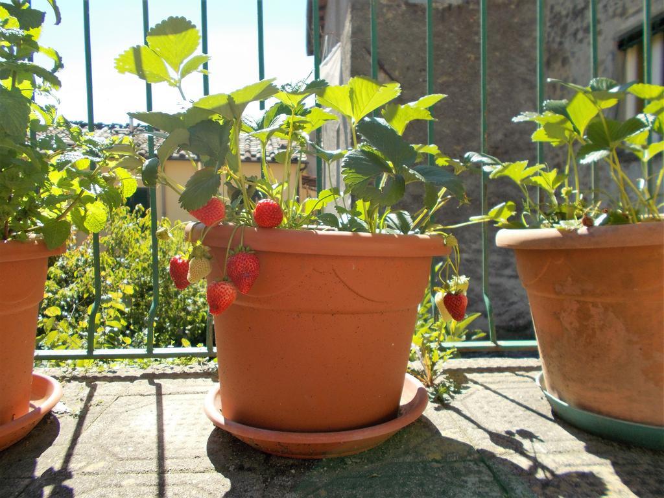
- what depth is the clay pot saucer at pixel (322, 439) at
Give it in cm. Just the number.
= 80.3
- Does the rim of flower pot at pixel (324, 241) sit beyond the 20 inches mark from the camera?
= yes
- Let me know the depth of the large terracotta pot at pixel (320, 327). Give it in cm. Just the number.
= 80.7
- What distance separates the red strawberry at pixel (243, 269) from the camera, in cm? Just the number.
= 76.5
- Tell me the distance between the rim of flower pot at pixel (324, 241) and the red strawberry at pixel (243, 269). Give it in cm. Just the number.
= 9.1
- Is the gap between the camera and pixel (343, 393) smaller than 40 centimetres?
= no
